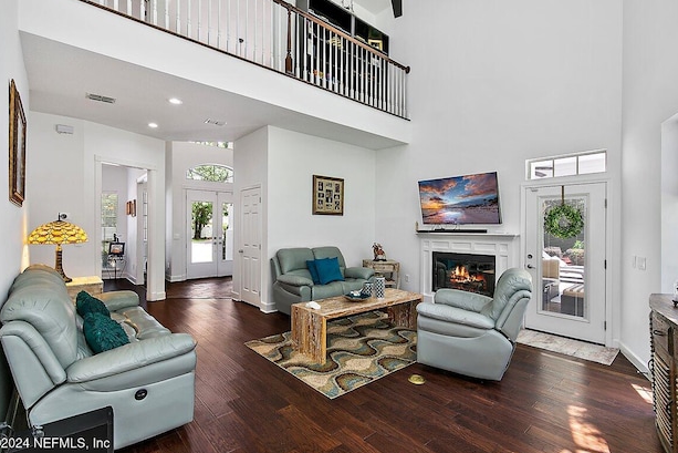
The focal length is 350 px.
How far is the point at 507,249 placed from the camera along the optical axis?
16.4 ft

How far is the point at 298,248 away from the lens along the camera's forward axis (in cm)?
569

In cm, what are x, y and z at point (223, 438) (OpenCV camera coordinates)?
(-76, 140, 233)

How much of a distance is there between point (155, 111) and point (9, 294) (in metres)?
3.02

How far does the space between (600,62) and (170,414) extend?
5.65 metres

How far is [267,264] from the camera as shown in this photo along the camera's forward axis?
5.49 meters

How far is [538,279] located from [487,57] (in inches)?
133

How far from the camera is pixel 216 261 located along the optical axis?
9.21m

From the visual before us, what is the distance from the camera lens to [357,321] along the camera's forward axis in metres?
5.03

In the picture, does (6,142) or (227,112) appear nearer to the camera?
(6,142)

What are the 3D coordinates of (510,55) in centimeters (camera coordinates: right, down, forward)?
(249, -247, 509)

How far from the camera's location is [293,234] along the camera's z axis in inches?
228

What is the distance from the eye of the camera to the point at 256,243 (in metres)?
5.83

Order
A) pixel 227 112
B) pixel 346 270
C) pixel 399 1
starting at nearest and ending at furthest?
pixel 399 1 → pixel 227 112 → pixel 346 270

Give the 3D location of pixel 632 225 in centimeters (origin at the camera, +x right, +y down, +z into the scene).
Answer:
(315, -1, 374)

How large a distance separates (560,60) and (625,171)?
1712mm

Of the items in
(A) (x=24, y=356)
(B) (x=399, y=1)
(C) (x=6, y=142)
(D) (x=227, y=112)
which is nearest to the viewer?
(A) (x=24, y=356)

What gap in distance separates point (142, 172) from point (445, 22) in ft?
22.9

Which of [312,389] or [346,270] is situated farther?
[346,270]

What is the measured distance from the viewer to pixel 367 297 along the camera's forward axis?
4.16 metres

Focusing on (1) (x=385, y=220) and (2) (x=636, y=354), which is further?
(1) (x=385, y=220)

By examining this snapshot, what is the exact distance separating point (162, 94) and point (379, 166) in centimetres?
403

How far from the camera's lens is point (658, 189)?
126 inches
